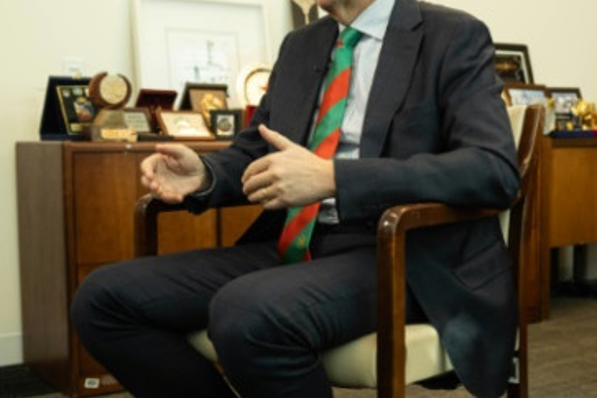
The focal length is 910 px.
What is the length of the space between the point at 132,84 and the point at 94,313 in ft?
6.03

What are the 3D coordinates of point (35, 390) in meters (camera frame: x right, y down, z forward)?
(-0.83, 0.61, 2.90)

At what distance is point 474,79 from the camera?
5.26ft

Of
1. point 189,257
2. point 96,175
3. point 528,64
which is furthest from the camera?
point 528,64

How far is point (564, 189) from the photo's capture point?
153 inches

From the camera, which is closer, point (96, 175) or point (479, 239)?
point (479, 239)

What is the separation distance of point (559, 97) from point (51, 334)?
8.95ft

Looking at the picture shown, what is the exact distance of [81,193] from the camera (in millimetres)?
2771

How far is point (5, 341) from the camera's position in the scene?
3.18m

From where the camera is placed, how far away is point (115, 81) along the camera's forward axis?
300cm

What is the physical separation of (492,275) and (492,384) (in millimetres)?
191

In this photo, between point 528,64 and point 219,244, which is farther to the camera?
point 528,64

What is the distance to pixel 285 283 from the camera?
1.42 meters

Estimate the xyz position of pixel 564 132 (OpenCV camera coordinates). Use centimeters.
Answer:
(115, -29, 387)

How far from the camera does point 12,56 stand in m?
3.14

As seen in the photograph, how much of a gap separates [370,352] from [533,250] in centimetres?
243

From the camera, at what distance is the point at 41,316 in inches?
118

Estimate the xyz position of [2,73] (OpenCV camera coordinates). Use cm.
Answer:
(-99, -42, 312)

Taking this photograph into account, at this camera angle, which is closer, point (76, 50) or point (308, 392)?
point (308, 392)

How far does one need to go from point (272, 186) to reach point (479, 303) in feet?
1.41

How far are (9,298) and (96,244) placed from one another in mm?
577

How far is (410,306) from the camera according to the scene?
5.12ft

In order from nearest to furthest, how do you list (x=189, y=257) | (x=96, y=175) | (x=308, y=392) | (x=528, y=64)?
(x=308, y=392), (x=189, y=257), (x=96, y=175), (x=528, y=64)
